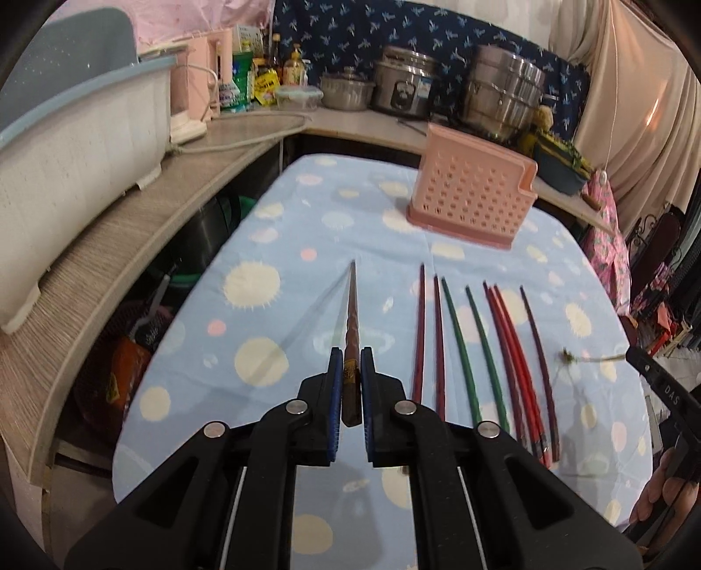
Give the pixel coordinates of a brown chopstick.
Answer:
(352, 325)

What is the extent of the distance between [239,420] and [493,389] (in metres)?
0.231

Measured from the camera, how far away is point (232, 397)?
19.2 centimetres

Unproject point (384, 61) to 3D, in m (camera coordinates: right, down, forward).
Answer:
(0.113, -0.746, 0.670)

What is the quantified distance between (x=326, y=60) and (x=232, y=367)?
126.4cm

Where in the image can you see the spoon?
(587, 358)

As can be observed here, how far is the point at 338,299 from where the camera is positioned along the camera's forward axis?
0.278 m

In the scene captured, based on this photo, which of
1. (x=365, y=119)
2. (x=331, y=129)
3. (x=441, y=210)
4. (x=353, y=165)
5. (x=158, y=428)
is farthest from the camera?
(x=365, y=119)

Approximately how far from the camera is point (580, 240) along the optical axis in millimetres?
742

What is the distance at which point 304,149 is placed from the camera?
26.03 inches

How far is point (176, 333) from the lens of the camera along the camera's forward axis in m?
0.221

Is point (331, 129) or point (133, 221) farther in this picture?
point (331, 129)

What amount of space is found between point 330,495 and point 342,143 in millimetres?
685

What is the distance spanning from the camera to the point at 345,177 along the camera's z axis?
474 millimetres

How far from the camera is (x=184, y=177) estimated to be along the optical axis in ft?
0.990

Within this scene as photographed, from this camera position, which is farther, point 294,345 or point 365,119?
point 365,119

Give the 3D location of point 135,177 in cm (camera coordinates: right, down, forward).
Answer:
(-28.3, -14.0, 24.8)

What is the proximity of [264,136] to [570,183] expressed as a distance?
0.893m

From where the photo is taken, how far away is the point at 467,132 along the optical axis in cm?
70.5
